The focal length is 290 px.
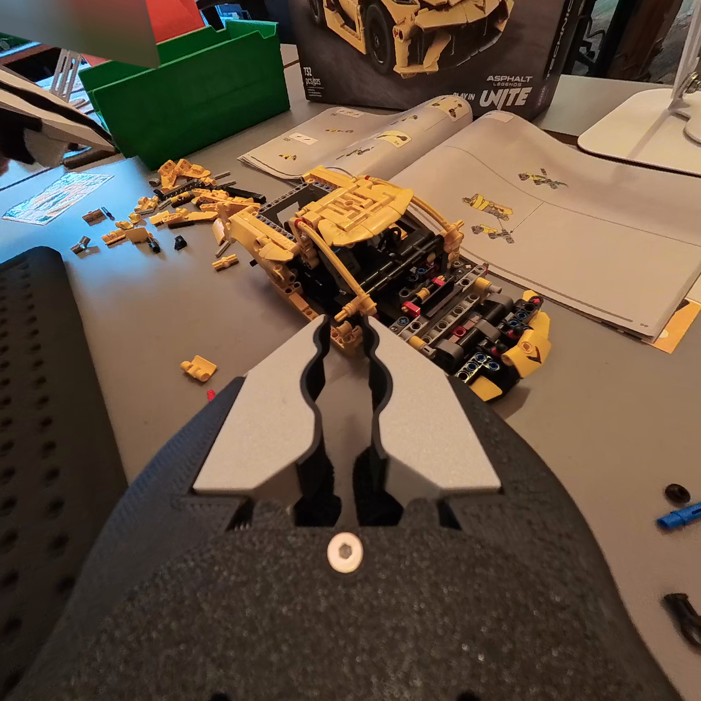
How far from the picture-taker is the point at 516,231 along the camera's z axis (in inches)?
9.81

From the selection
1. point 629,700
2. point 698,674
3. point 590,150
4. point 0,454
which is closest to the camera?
point 629,700

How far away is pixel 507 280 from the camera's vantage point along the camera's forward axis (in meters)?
0.224

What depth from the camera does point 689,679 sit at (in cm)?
10.6

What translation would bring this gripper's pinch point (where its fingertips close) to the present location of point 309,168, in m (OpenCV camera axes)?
(-0.051, -0.217, 0.222)

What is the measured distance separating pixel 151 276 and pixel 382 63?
41.9 centimetres

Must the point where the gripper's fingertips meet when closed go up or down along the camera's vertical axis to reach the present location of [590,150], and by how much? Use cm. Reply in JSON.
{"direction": "up", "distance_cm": 18.6}

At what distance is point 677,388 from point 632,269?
9.4 centimetres

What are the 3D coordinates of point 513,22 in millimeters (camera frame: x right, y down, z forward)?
(168, -338, 303)

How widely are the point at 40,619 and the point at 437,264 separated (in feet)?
0.950

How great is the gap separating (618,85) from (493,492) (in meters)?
0.566

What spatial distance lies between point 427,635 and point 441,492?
2.5cm

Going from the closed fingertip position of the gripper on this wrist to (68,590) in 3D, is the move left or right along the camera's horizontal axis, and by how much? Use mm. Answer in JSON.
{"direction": "left", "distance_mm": 130}

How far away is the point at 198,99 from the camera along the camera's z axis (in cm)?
43.8

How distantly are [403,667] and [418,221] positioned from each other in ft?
0.876

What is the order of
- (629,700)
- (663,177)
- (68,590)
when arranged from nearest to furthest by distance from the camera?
(629,700) < (68,590) < (663,177)

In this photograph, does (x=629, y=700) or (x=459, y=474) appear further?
(x=459, y=474)

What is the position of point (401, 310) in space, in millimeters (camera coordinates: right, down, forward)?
(34, -27, 200)

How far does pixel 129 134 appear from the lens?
0.420m

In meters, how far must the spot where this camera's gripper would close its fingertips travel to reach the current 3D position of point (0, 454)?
0.236

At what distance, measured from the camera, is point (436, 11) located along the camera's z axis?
33.5 cm

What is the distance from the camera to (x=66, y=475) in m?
0.171

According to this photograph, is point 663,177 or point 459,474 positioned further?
point 663,177

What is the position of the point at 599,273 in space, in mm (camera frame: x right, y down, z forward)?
(180, -56, 213)

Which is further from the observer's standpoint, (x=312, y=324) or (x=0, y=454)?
(x=0, y=454)

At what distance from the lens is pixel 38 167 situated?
56.7cm

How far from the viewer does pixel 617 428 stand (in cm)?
15.6
